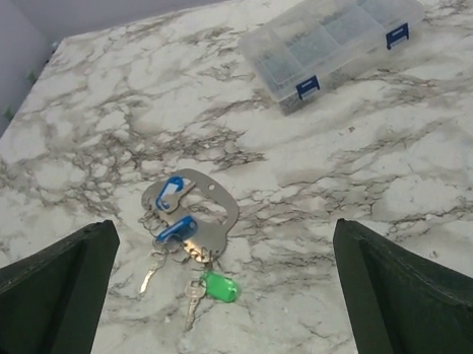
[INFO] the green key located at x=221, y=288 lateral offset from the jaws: left 1 centimetre
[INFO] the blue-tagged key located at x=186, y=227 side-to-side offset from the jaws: left 5 centimetres
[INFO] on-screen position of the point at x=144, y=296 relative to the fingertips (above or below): below
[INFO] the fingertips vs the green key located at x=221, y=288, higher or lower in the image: higher
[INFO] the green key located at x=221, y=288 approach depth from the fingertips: 10 centimetres
